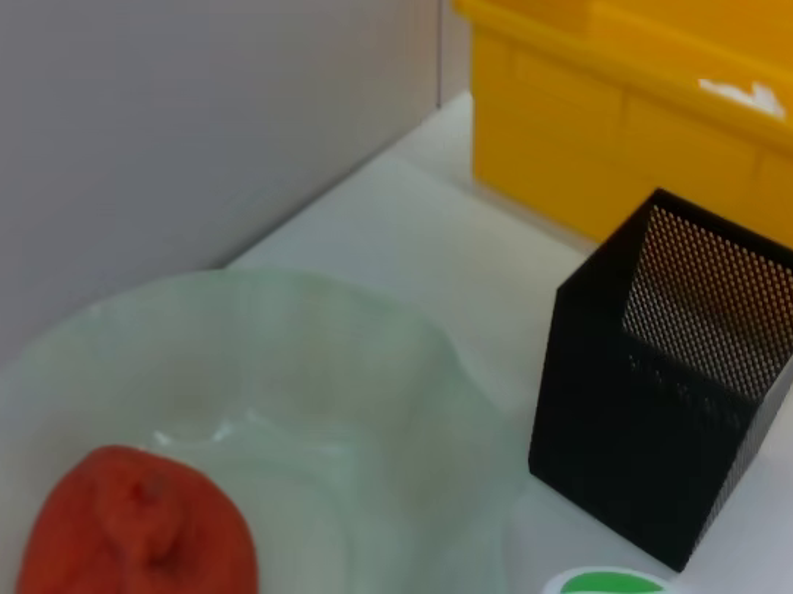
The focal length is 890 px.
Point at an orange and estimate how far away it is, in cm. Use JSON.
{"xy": [135, 536], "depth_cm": 28.6}
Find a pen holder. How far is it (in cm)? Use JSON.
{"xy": [682, 389], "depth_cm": 29.0}
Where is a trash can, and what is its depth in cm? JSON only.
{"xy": [660, 81], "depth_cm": 38.2}
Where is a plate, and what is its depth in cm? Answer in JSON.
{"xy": [307, 373], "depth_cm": 39.0}
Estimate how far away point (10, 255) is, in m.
0.36
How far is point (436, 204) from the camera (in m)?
0.50
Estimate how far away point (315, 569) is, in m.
0.35
